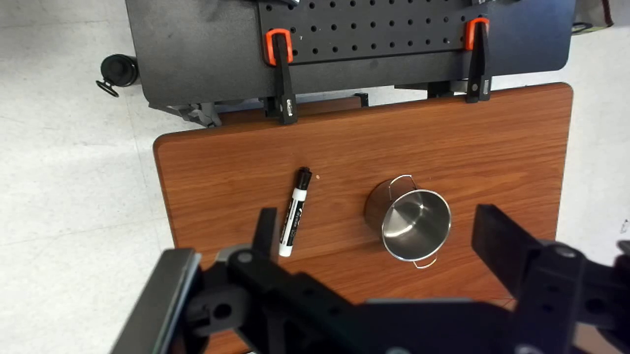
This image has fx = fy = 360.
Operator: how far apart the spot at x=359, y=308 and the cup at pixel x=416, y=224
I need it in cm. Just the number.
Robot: 46.9
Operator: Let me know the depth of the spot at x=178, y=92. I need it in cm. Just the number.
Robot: 43.0
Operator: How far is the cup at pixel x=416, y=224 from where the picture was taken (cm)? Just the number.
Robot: 53.2
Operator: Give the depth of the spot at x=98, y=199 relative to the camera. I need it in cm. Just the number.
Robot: 116.0
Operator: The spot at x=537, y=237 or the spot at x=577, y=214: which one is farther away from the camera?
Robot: spot at x=577, y=214
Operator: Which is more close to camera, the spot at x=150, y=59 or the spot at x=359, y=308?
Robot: spot at x=359, y=308
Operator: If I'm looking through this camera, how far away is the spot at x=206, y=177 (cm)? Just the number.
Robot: 44.3
